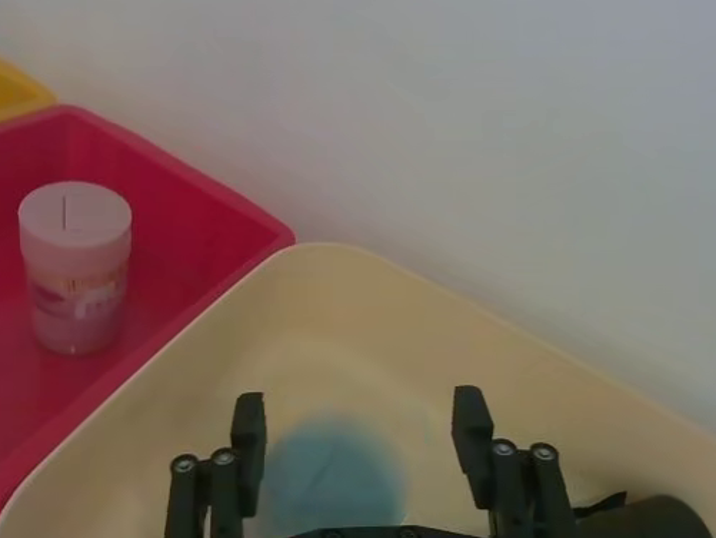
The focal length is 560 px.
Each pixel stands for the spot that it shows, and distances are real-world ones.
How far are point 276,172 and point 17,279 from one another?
176 millimetres

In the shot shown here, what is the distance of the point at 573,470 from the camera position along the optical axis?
0.329 metres

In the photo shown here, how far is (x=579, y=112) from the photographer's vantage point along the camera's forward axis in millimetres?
298

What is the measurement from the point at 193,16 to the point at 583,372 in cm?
32.1

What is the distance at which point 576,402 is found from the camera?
310 mm

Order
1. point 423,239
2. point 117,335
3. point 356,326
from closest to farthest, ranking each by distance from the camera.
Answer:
point 117,335 → point 356,326 → point 423,239

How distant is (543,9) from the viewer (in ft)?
0.924

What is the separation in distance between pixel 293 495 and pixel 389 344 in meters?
0.104

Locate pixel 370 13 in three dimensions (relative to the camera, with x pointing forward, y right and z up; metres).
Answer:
(0.317, 0.007, 0.143)

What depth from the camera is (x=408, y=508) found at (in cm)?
29.2

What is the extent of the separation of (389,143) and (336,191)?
2.07 inches

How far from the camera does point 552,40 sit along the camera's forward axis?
0.941 feet

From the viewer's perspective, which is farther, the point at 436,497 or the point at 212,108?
the point at 212,108

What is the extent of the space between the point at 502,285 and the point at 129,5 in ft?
1.026

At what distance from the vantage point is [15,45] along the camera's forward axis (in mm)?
434

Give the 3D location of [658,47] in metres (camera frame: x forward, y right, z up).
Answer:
(0.269, 0.140, 0.103)

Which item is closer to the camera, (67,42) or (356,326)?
(356,326)

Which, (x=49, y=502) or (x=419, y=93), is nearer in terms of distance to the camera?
(x=49, y=502)

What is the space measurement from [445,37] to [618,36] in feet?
0.279

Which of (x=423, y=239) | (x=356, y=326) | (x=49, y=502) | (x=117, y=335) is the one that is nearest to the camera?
(x=49, y=502)

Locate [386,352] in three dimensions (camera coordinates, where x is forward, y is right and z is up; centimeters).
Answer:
(33.8, 1.7, -5.0)

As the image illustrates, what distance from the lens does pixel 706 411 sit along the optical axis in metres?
0.348

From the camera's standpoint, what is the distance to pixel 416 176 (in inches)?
13.95
